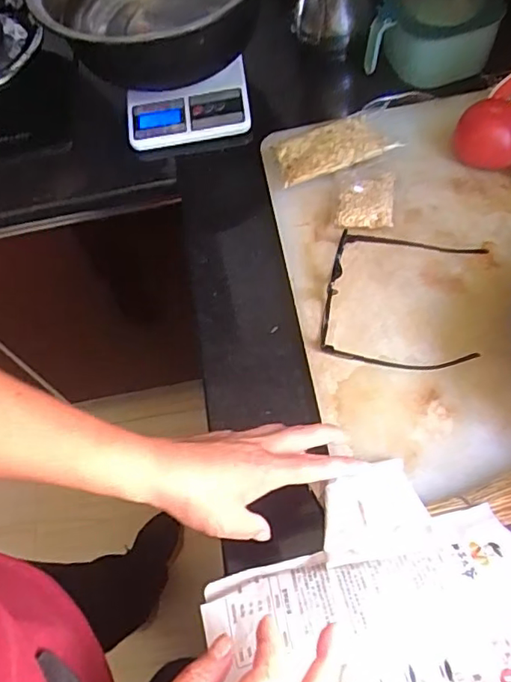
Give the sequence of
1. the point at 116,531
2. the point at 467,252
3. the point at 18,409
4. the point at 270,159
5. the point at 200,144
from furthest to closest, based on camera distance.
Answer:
the point at 116,531 → the point at 200,144 → the point at 270,159 → the point at 467,252 → the point at 18,409

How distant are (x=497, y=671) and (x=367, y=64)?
0.669 m

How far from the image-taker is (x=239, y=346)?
1.931 ft

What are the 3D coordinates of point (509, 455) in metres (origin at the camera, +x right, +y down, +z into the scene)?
(0.214, 0.097, 0.478)

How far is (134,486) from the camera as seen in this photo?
14.41 inches

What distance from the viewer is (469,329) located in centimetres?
53.3

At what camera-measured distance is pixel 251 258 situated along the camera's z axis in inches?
24.96

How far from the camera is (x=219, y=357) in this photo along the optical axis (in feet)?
1.940

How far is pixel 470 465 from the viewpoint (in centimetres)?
48.0

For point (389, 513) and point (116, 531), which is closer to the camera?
point (389, 513)

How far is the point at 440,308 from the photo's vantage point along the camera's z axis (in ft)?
1.810

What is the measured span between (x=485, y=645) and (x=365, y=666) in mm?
78

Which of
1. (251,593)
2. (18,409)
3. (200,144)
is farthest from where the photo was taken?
(200,144)

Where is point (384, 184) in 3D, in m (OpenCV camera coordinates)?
(0.139, -0.169, 0.617)

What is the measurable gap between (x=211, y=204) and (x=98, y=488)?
0.534m

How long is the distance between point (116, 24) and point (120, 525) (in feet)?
3.417

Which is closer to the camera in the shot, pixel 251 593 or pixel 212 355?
pixel 251 593

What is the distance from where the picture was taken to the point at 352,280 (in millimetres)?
581

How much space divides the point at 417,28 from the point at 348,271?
314mm

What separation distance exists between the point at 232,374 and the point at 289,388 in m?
0.063

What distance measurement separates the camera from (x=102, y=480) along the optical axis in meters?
0.358

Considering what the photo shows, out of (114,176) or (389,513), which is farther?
(114,176)

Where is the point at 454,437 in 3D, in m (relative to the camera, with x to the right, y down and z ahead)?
(0.174, 0.084, 0.495)
